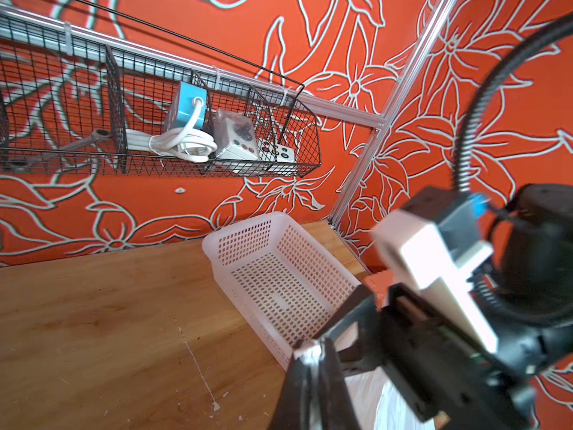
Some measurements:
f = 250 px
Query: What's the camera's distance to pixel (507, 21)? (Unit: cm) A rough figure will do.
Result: It's roughly 53 cm from the lens.
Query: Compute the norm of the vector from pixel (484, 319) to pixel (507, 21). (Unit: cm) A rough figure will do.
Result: Around 75 cm, point to point.
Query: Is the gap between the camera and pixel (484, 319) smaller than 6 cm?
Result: no
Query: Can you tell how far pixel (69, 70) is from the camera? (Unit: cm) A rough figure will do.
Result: About 39 cm from the camera.
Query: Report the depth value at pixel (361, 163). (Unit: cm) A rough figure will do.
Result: 88 cm or so.
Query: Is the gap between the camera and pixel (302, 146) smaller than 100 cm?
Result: yes
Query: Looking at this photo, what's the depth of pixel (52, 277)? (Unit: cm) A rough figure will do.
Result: About 52 cm.
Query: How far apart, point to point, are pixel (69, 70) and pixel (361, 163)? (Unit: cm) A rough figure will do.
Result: I'd say 76 cm.
